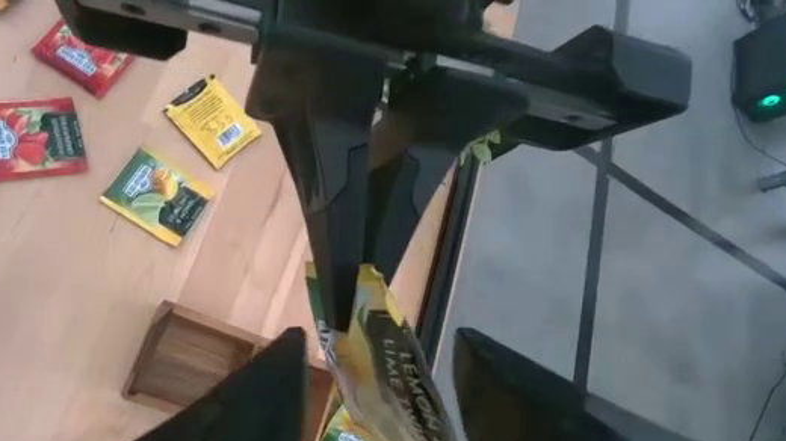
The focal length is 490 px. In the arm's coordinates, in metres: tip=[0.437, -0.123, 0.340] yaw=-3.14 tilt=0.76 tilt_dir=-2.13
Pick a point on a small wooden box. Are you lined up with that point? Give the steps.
Small wooden box: pixel (195, 348)
Spot straight below the gripper: (149, 385)
Gap right in the picture ≈ 0.035 m
Gap up in the picture ≈ 0.033 m
Picture right, in the arm's axes = (cos(yaw), sin(yaw)) = (cos(-3.14), sin(-3.14)) = (-1.000, -0.002)
Picture up, in the arm's axes = (-sin(yaw), cos(yaw)) = (0.002, -1.000)
Move = gap right × picture right + gap up × picture up = 0.035 × (-1.000, -0.002) + 0.033 × (0.002, -1.000) = (-0.035, -0.033) m
New position = tip + move = (0.437, -0.123) + (-0.035, -0.033) = (0.402, -0.156) m
Distance to move = √((-0.035)² + (-0.033)²) = 0.048 m
Lined up (within 0.02 m)? 0.048 ≥ 0.02, so no
